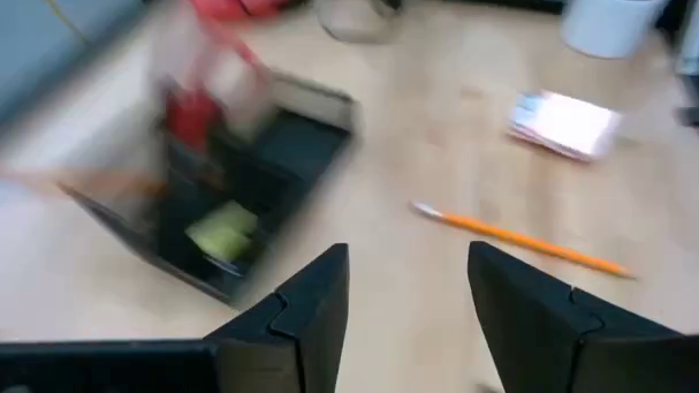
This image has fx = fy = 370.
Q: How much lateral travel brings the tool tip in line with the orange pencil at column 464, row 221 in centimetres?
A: right by 7 cm
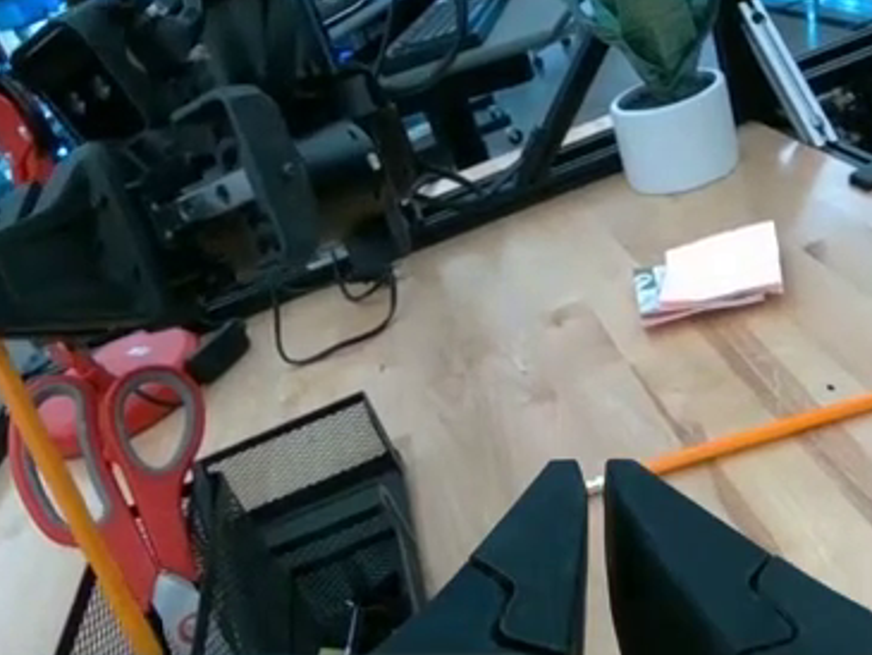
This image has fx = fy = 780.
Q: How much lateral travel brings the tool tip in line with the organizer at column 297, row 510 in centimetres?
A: left by 14 cm
